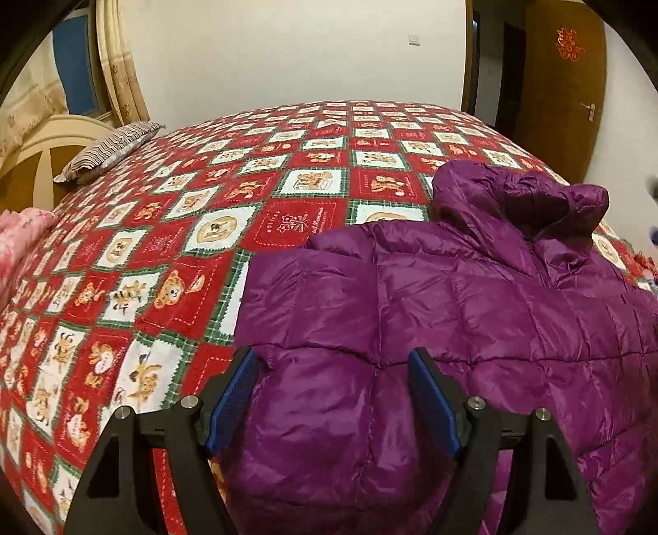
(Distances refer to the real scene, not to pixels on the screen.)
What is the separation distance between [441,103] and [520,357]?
1959 millimetres

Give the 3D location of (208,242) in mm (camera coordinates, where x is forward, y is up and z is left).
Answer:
(255, 43, 137)

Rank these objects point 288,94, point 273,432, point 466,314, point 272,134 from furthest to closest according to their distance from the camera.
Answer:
point 288,94
point 272,134
point 466,314
point 273,432

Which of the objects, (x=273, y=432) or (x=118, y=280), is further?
(x=118, y=280)

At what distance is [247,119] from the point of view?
73.8cm

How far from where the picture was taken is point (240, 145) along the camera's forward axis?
495 mm

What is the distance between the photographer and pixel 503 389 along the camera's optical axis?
0.11 metres

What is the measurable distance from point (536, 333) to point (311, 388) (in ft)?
0.55

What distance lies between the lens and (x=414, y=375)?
0.10 meters

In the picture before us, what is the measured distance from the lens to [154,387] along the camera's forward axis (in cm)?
14.5

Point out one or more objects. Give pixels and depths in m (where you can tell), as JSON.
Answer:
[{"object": "purple hooded puffer jacket", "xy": [452, 313], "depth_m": 0.159}, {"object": "pink cloth", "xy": [17, 239]}, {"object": "striped pillow", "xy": [111, 150]}, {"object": "brown door", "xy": [564, 82]}]

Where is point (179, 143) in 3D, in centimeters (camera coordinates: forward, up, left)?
(65.4, 46.7, 52.3)

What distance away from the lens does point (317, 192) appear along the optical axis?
30.4 cm

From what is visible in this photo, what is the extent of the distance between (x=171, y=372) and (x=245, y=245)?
14.0cm

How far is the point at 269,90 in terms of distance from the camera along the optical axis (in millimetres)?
1290

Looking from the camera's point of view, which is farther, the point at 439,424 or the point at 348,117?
the point at 348,117

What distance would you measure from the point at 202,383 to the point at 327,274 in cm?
11.9

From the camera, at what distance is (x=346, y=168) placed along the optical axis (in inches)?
13.92
